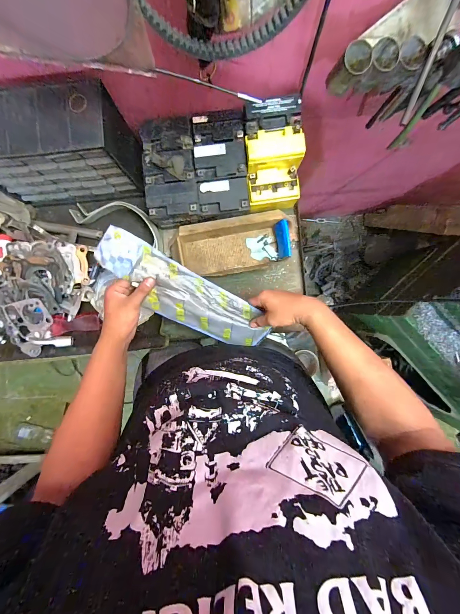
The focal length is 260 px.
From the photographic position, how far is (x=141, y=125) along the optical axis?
560 millimetres

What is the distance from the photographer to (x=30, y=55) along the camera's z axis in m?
0.363

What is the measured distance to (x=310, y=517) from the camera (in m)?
0.198

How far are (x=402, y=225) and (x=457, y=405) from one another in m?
0.812

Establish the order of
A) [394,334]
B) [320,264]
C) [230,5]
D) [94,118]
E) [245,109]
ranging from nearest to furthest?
1. [230,5]
2. [94,118]
3. [245,109]
4. [394,334]
5. [320,264]

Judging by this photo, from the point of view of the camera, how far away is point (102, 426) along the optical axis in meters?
0.417

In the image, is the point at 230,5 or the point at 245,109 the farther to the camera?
the point at 245,109

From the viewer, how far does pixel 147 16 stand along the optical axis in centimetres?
30.4

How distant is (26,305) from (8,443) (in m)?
1.232

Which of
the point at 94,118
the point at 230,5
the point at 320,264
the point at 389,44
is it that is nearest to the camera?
the point at 230,5

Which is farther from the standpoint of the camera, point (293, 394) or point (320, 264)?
point (320, 264)

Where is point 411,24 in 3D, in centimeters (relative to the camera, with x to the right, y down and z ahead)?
(26.4, -41.1, 38.5)

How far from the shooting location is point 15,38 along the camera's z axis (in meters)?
0.341

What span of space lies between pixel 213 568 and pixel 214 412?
143 millimetres

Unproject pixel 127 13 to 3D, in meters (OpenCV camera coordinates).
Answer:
(-0.115, -0.328, 0.295)

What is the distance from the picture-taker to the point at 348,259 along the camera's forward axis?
1.292 metres

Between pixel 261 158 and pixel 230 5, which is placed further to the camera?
pixel 261 158

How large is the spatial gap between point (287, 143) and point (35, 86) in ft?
1.523

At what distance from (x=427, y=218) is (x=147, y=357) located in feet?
4.291

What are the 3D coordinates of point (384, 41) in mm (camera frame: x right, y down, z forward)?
(206, -355, 354)

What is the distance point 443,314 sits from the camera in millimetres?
828

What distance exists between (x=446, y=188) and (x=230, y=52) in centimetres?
121.8

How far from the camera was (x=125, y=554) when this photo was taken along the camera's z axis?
182 millimetres
